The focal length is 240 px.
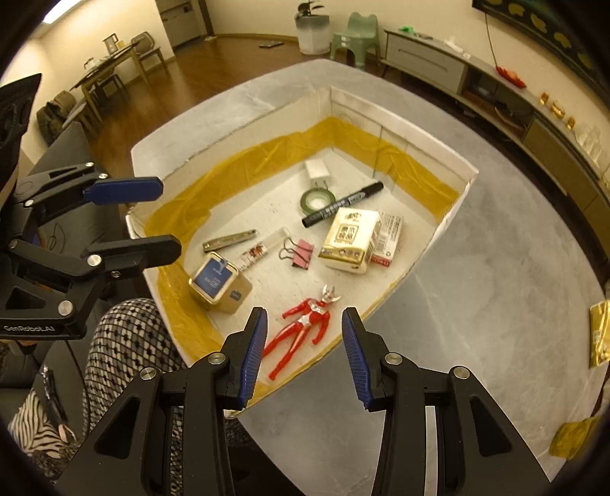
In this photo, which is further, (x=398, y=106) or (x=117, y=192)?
(x=398, y=106)

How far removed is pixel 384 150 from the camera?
0.276 meters

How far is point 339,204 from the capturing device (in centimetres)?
29.3

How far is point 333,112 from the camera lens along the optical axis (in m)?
0.292

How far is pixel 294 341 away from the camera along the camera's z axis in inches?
9.21

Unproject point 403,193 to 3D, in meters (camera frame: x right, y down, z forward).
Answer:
(0.141, -0.082, 0.299)

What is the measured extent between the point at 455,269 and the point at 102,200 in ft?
1.233

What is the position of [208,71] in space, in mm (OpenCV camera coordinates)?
(-1063, -2056, 1922)

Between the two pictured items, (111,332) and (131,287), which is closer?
(111,332)

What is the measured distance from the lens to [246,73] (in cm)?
167.7

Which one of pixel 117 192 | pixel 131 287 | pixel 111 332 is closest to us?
pixel 117 192

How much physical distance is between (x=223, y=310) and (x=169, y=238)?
15.4cm

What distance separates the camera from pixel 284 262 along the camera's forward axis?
0.945ft

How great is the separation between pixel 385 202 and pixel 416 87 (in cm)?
174.0

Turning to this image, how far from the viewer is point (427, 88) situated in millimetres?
1297

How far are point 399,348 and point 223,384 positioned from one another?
0.729ft

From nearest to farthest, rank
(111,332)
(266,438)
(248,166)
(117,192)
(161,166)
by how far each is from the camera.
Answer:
1. (117,192)
2. (111,332)
3. (266,438)
4. (248,166)
5. (161,166)

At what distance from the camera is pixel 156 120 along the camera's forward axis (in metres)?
1.530

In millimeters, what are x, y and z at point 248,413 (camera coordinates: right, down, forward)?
(-60, 180, 214)

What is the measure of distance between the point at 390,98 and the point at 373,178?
1.007ft

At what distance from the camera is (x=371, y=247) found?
0.255 metres

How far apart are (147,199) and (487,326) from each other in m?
0.386
